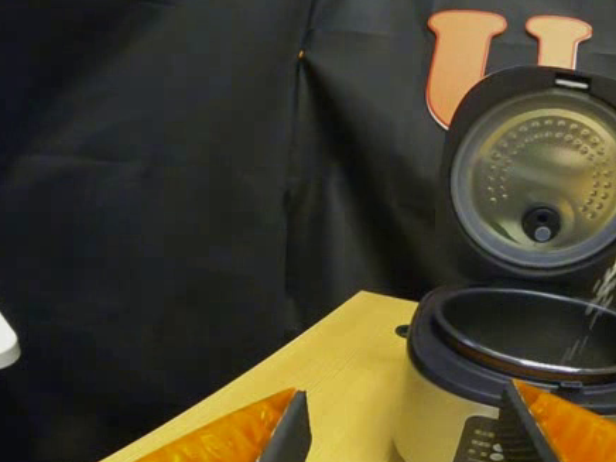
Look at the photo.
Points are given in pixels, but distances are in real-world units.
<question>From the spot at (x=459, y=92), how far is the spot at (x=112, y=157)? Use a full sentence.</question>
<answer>Going straight from the spot at (x=459, y=92) to the spot at (x=112, y=157) covers 66.4 cm.</answer>
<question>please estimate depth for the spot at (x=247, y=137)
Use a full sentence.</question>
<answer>The image puts the spot at (x=247, y=137) at a depth of 90.1 cm.</answer>
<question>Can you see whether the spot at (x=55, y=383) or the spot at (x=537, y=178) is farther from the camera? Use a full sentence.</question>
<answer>Given the spot at (x=55, y=383) and the spot at (x=537, y=178), the farther one from the lens is the spot at (x=55, y=383).</answer>
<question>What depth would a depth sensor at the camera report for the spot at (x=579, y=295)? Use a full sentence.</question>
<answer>In this image, the depth of the spot at (x=579, y=295) is roughly 39.6 cm.</answer>
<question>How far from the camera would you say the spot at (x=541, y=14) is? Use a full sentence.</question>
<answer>The camera sees the spot at (x=541, y=14) at a depth of 66.9 cm.</answer>
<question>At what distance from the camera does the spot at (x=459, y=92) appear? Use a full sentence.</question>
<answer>The distance from the camera to the spot at (x=459, y=92) is 76.6 cm.</answer>
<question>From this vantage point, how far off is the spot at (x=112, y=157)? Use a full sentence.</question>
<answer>Along the camera's viewing axis, the spot at (x=112, y=157) is 76.5 cm out.</answer>
